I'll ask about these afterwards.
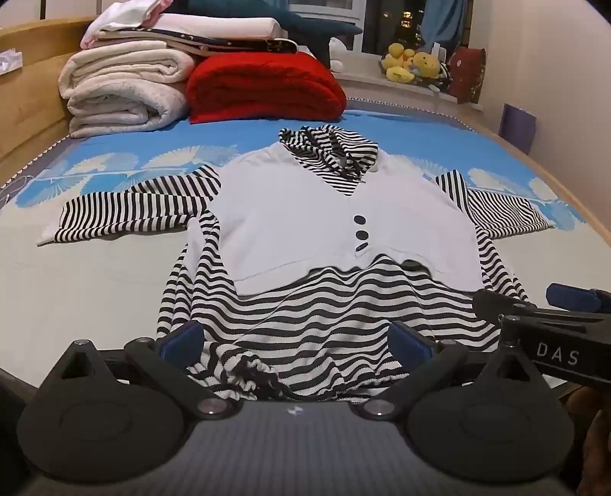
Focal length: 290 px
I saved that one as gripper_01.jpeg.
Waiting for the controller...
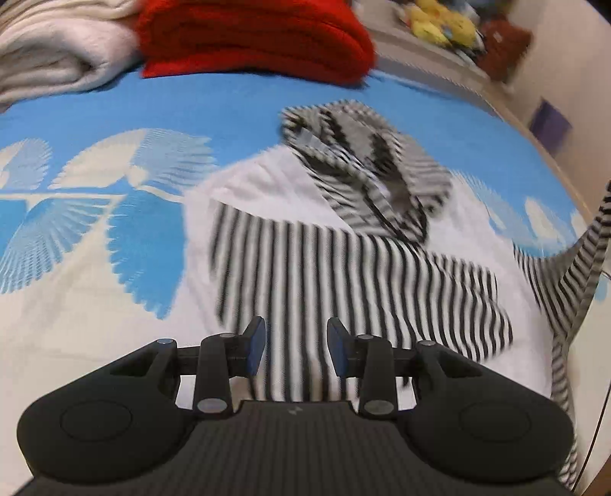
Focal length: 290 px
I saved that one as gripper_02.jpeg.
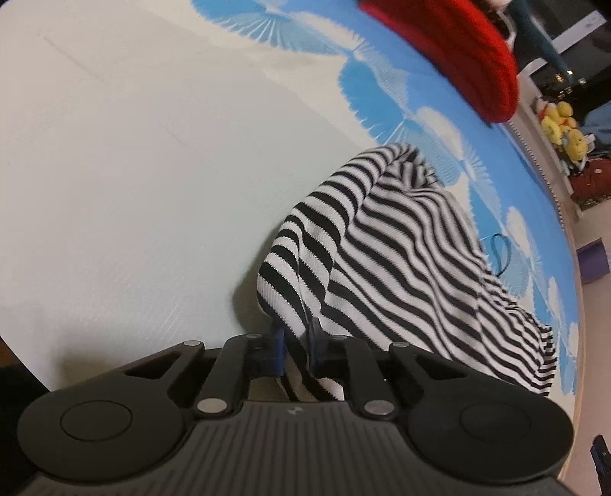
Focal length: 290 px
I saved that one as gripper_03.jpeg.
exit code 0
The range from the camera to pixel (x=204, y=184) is 199 mm.
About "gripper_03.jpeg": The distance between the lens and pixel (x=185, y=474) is 37 mm.
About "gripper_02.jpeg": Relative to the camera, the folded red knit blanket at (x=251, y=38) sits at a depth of 487 mm.
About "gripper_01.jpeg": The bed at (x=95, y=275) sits 347 mm from the camera.
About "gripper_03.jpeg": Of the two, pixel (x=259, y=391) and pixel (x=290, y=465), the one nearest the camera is pixel (x=290, y=465).
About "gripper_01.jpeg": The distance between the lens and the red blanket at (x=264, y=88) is 857 mm.
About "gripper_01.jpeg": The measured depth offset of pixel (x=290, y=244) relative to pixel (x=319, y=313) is 104 mm.
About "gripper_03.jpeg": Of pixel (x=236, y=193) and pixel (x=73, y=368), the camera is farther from pixel (x=236, y=193).
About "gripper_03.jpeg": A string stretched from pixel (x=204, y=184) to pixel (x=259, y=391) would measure 151 mm.
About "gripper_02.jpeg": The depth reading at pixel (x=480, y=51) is 944 mm.
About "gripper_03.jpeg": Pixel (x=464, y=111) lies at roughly 594 mm from the camera.
